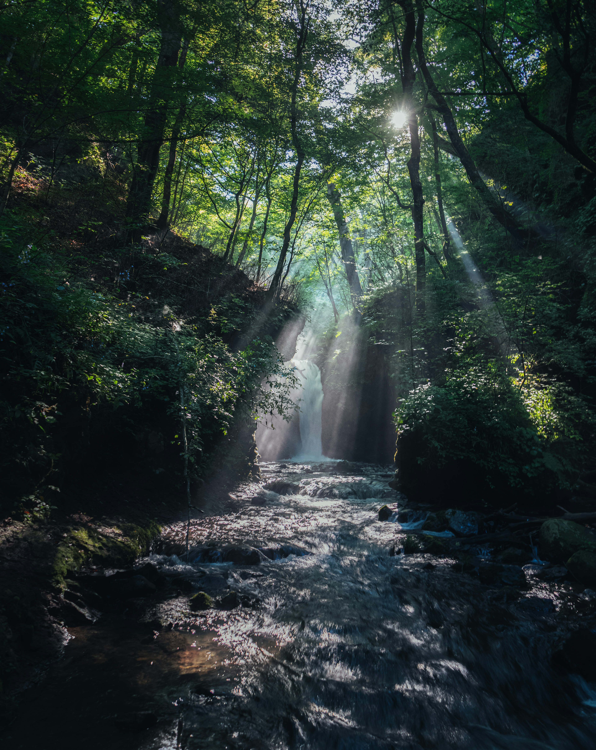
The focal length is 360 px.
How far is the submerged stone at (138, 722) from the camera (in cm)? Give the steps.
Edge pixels: (115, 725), (157, 719)
True span ~ 29.4 cm
Span in pixels = sqrt((157 - 115)**2 + (725 - 719)**2) = 42 px
Depth = focal length * true span / span in pixels = 360 * 29.4 / 42 = 252.0 cm
